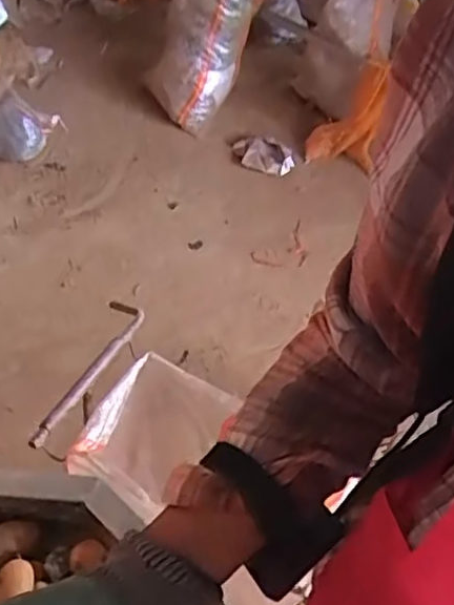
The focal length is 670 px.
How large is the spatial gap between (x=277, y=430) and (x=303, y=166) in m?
1.406

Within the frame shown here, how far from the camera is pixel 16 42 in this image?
4.350 ft

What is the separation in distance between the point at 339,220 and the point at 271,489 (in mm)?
1277

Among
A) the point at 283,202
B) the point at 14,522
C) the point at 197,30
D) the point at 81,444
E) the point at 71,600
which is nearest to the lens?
the point at 71,600

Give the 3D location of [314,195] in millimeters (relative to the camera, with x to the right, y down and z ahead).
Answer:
(224, -272, 1705)

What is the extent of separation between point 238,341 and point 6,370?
19.43 inches

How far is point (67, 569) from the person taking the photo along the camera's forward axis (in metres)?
0.563

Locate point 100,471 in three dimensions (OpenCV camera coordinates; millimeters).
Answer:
(-131, 174, 703)

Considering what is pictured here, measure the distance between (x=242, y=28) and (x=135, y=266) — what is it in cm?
62.8

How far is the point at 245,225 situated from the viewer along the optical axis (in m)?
1.615

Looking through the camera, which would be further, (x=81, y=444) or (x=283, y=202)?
(x=283, y=202)

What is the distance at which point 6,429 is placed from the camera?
4.374 ft

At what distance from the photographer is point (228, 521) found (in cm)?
42.1

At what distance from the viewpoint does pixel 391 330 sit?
326 millimetres

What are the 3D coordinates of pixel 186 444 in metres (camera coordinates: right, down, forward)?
(-0.074, 0.258, 1.237)

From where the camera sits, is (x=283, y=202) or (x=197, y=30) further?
(x=283, y=202)

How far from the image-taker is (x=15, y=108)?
1.321 m

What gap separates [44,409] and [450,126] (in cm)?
125.7

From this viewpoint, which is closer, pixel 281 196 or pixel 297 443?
pixel 297 443

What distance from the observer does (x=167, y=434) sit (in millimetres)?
1220

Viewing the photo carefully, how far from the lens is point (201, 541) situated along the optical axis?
0.422m

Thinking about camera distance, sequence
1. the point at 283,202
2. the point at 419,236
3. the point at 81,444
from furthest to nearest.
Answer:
the point at 283,202 > the point at 81,444 > the point at 419,236

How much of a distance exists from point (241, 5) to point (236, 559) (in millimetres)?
1409
